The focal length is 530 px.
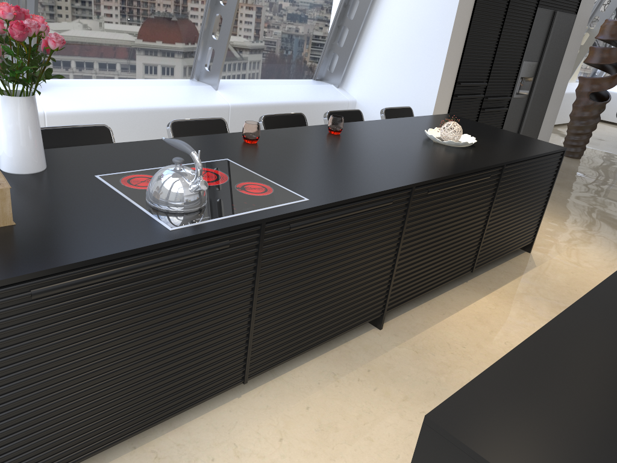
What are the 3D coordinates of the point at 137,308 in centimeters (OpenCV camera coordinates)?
(-55, 24, 170)

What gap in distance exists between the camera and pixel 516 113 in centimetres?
625

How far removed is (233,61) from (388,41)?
61.4 inches

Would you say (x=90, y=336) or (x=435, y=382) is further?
(x=435, y=382)

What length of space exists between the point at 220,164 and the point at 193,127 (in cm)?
81

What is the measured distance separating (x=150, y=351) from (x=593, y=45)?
36.5 ft

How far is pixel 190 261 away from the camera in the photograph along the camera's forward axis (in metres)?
1.78

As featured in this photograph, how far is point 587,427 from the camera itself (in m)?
1.16

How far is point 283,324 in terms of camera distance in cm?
228

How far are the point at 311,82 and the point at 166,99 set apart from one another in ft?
6.39

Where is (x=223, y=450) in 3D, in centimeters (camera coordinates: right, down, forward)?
(-32, 83, 204)

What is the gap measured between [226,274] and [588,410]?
47.2 inches

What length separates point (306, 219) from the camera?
2134mm

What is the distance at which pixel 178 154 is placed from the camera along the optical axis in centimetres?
249

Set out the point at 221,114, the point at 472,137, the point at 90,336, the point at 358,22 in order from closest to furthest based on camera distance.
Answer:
the point at 90,336 → the point at 472,137 → the point at 221,114 → the point at 358,22

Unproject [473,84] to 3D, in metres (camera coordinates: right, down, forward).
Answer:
(1.64, -1.46, 5.33)

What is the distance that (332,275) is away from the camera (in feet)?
7.89

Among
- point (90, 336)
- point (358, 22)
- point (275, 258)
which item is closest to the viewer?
point (90, 336)

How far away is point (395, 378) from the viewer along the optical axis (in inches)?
101

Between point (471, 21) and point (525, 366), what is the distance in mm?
4369

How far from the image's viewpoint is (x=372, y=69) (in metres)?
5.55

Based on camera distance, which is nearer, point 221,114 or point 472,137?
point 472,137

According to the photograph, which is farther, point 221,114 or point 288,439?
point 221,114
